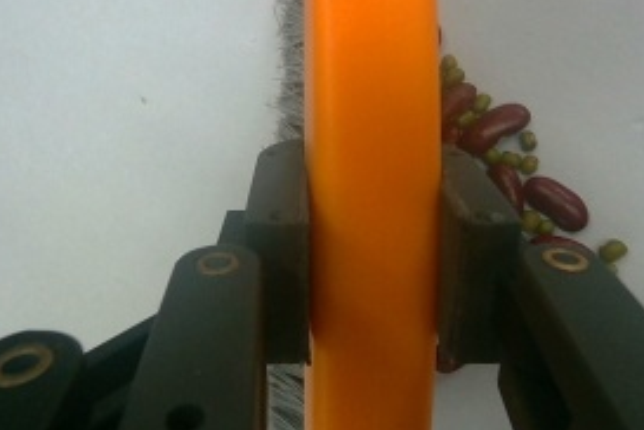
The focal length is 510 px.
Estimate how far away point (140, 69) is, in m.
0.174
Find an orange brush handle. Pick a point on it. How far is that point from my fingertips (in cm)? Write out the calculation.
Where the fingertips would meet: pixel (362, 228), depth ≈ 11.2 cm
Orange brush handle: pixel (373, 142), depth ≈ 7.6 cm
Ahead = object depth - fingertip depth = 7.6 - 11.2 = -3.6 cm
Right of the fingertips ≈ -0.1 cm
Down from the fingertips ≈ -1.5 cm
Straight-line distance = √(ahead² + right² + down²) = √((-3.6)² + (-0.1)² + (-1.5)²) = 3.9 cm
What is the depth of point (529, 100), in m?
0.125
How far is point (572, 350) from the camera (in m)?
0.057
